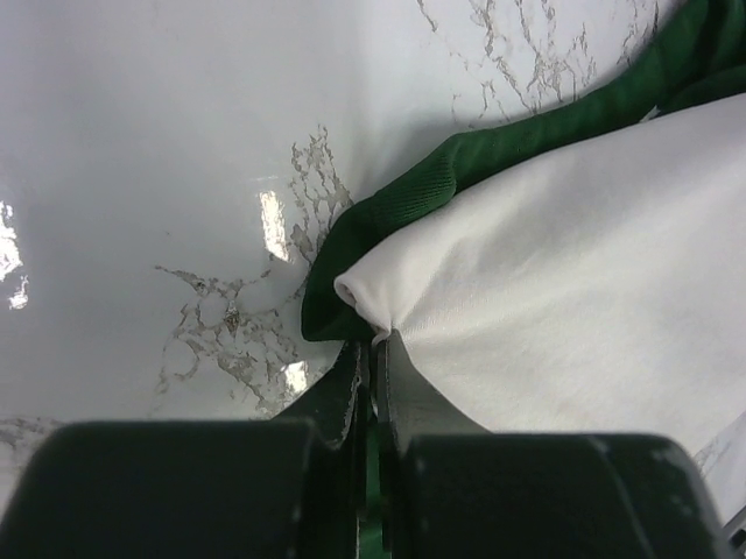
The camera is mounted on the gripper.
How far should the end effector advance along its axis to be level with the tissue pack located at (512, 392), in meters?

tissue pack not found

